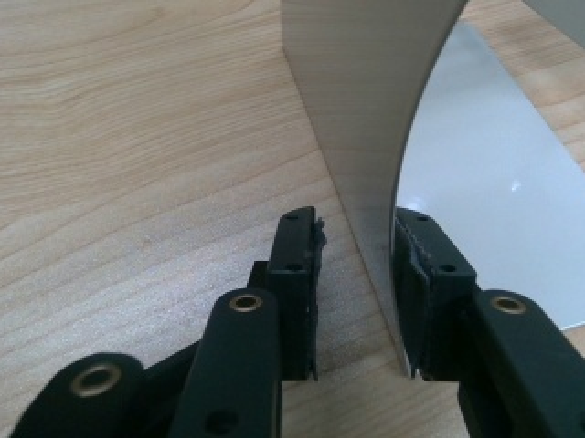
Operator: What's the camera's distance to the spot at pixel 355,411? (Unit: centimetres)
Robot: Close to 9.5 cm.
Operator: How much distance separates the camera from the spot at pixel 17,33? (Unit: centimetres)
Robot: I'd say 16.9 cm.
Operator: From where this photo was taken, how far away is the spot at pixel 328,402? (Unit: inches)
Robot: Approximately 3.8 in.
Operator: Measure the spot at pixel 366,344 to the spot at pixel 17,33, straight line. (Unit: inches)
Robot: That's roughly 7.3 in.
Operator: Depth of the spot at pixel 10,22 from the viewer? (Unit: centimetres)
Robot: Looks like 17.3 cm.
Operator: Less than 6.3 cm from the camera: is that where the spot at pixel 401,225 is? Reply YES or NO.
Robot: NO
